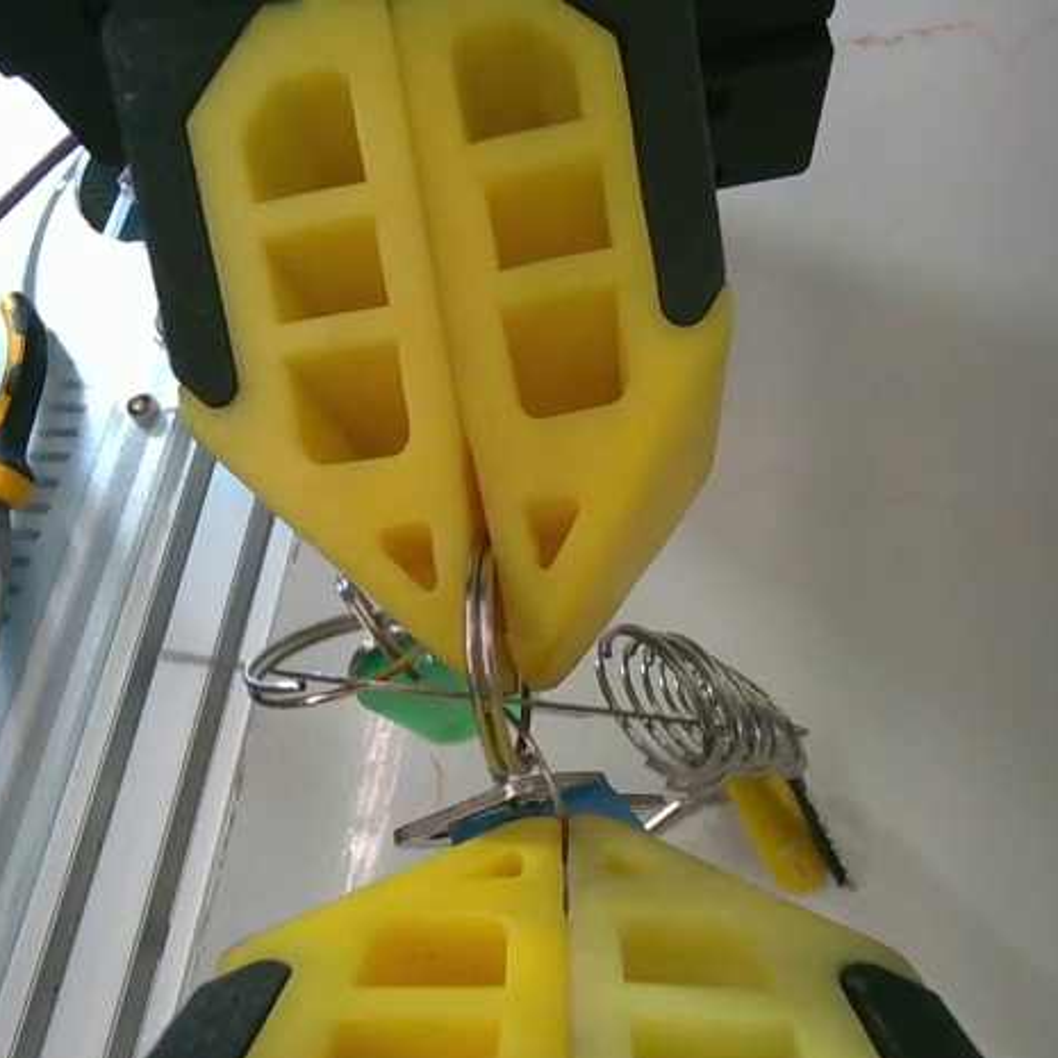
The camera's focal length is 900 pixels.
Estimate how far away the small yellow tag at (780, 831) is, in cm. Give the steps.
Actual size ≈ 1.7 cm
Edges: (753, 845), (806, 819)
Size in the image = √((806 - 753)² + (845 - 819)²) = 59 px
Distance from the camera = focal length · actual size / size in the image = 900 · 1.7 / 59 = 25.9 cm
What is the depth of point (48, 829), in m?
0.282
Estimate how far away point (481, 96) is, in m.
0.082
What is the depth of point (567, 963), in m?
0.064
